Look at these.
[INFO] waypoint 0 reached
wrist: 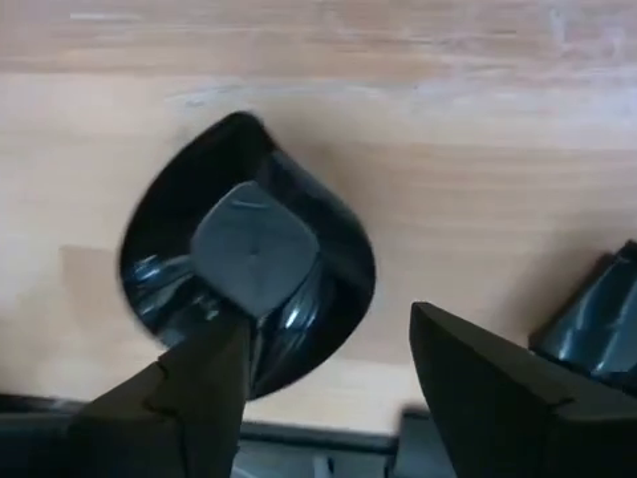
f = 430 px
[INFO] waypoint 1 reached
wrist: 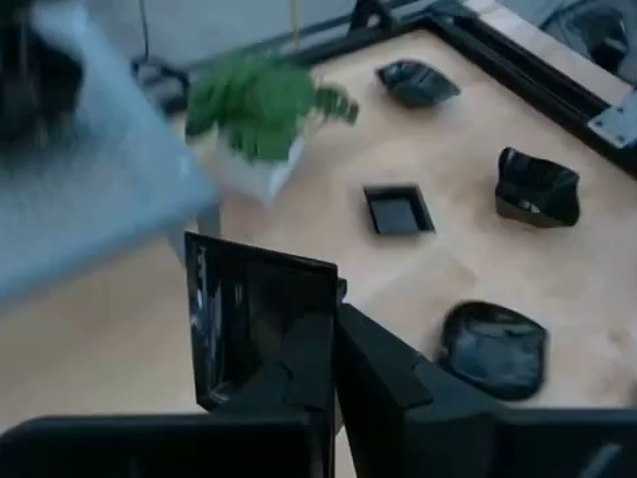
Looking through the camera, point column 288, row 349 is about 79 millimetres away.
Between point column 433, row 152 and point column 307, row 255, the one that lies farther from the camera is point column 433, row 152.
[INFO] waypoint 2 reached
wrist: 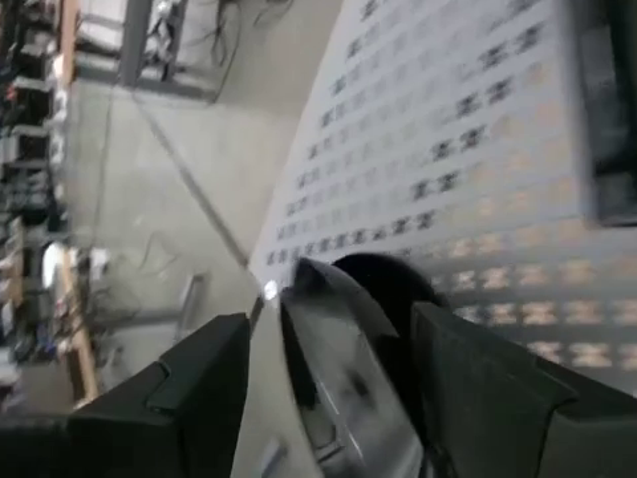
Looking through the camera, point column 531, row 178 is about 130 millimetres away.
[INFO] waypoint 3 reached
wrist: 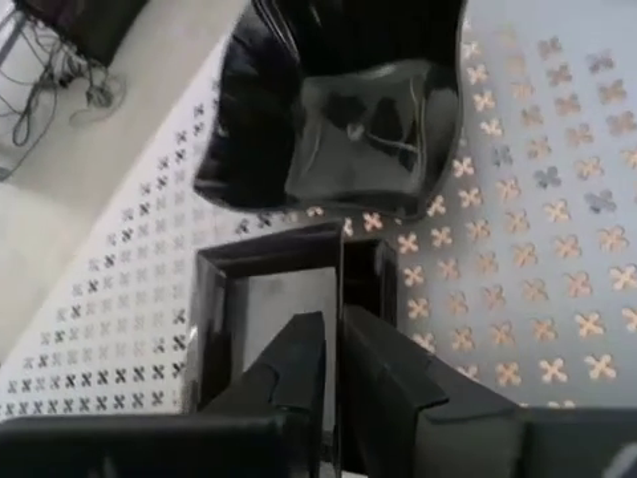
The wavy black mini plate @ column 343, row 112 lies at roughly 176 millimetres from the camera.
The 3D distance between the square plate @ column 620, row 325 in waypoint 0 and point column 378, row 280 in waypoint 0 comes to 87 millimetres.
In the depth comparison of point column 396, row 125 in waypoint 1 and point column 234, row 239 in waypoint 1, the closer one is point column 234, row 239 in waypoint 1.
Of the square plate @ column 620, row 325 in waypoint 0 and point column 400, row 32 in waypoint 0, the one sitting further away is the square plate @ column 620, row 325 in waypoint 0.
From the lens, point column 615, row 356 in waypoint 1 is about 407 millimetres away.
